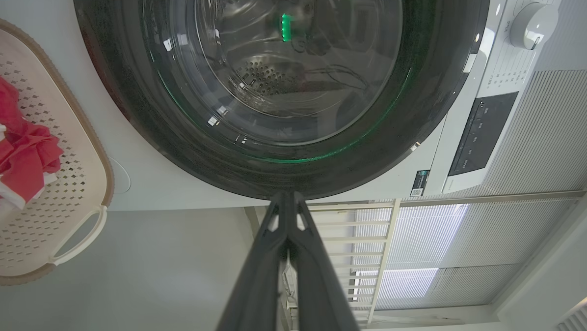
how far away is the spot at (x=98, y=249) from the camera in this shot
about 56.5 cm
How much more remote from the camera is the spot at (x=137, y=161) than the spot at (x=361, y=63)?
about 7.4 cm
Report the depth value at the spot at (x=95, y=189).
about 43.2 cm
Which object, the spot at (x=467, y=1) or the spot at (x=380, y=117), has more distance to the camera?
the spot at (x=380, y=117)
What distance is the spot at (x=376, y=93) from the camera at?
about 38.8 cm
